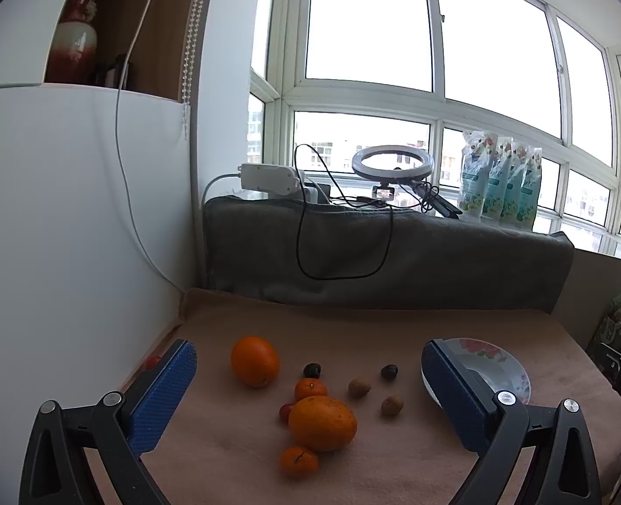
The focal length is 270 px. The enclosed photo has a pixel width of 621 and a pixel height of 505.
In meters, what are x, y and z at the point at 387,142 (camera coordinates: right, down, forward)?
(0.352, -0.509, 1.137)

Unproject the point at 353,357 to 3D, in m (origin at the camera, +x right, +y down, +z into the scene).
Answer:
(0.066, 0.160, 0.387)

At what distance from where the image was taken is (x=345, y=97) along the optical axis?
3.366ft

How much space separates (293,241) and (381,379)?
26.6cm

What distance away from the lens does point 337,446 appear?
0.714 ft

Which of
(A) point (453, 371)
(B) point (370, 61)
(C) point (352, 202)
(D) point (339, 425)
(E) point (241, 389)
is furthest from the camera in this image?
(B) point (370, 61)

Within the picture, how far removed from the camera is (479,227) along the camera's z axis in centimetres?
43.4

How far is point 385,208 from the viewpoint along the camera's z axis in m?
0.473

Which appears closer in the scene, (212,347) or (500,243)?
(212,347)

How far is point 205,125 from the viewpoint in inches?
17.76

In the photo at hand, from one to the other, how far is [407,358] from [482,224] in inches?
11.41

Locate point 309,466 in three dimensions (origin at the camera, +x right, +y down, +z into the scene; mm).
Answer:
(-1, 205, 198)

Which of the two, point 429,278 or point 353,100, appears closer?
point 429,278

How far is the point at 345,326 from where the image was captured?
0.458 meters

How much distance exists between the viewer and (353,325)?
46.2cm

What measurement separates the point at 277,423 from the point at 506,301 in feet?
1.709

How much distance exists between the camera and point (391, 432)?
0.838 ft

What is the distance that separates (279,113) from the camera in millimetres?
1067

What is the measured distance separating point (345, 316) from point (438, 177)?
0.961 meters

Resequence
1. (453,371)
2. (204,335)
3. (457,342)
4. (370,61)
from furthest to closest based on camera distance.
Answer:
(370,61)
(204,335)
(457,342)
(453,371)

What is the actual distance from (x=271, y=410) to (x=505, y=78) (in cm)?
166.6

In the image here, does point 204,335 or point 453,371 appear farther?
point 204,335

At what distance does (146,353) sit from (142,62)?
544 mm
